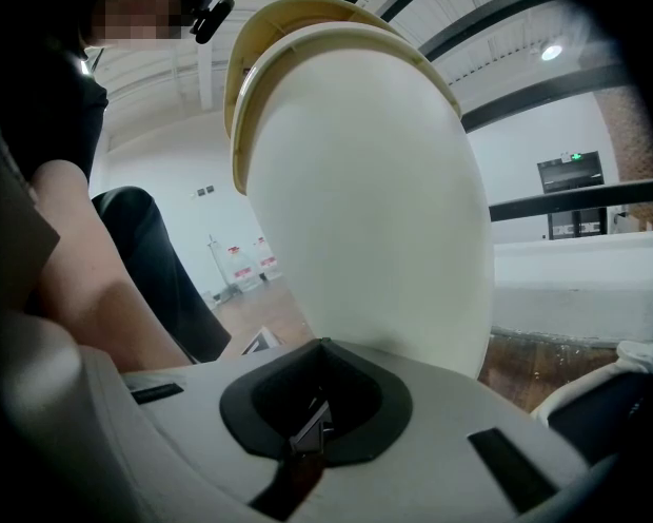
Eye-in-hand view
Quick one: depth of the spot at (223, 185) (meters)? Return JSON.
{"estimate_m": 1.81}
What is the depth value of the spot at (229, 276) (meters)? Return JSON.
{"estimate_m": 1.83}
So how far away from us is the spot at (276, 296) in this picture (meters)? Return JSON.
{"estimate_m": 1.17}
What's the length of the vector from the spot at (276, 296) to the spot at (201, 275) (meters)? Return JSON.
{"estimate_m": 1.30}
please estimate depth for the spot at (224, 166)
Use meters. Return JSON.
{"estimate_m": 1.79}
How far off is the spot at (201, 275) from whoever took this picture (meters)? Return JSON.
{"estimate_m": 1.69}
Q: distance between the spot at (210, 159) and the spot at (223, 185) (meters)? Return JSON.
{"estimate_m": 0.47}
